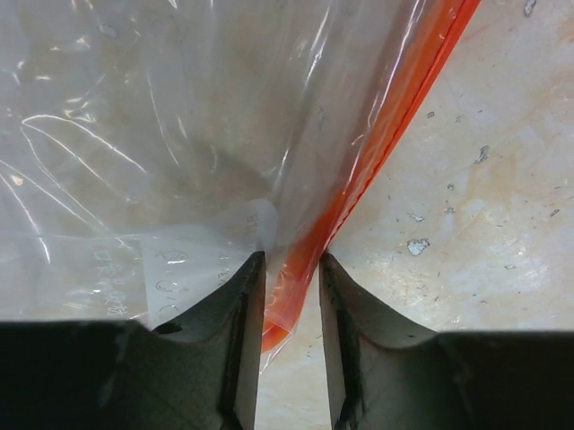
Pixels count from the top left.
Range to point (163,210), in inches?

Roughly 5.6 inches.

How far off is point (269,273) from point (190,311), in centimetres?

That's roughly 7.1 centimetres.

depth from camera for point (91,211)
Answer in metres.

Depth: 0.149 metres.

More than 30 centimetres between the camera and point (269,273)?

no

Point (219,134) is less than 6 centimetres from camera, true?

no

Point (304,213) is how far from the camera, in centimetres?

It's 13.5 centimetres away.

